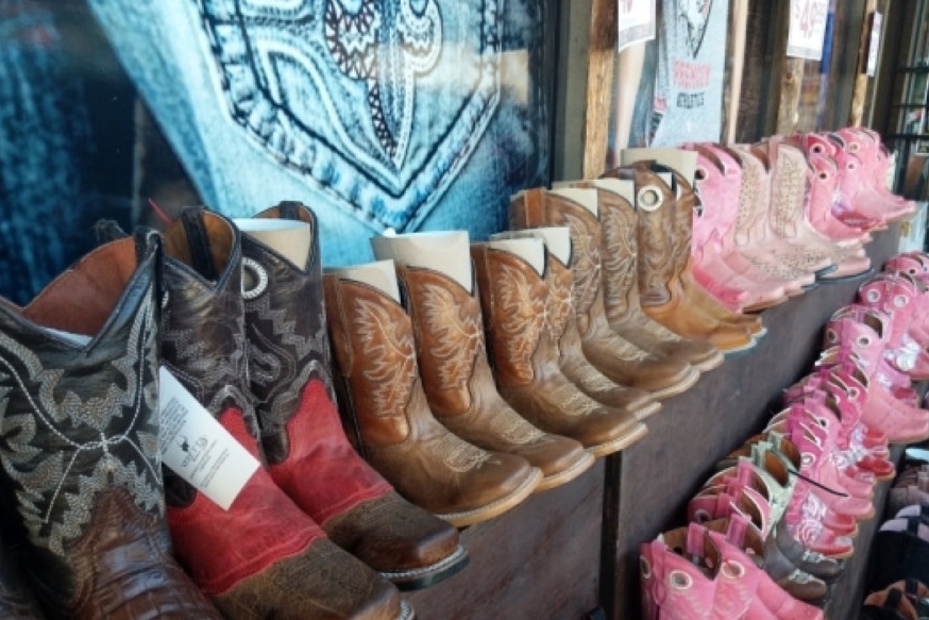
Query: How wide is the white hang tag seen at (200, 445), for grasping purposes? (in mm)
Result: 48
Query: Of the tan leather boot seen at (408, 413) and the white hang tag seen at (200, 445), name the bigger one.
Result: tan leather boot
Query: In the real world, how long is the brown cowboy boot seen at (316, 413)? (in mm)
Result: 303
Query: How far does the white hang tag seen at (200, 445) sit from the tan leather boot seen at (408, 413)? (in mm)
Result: 224
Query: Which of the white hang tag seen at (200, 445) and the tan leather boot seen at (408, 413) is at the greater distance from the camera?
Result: tan leather boot
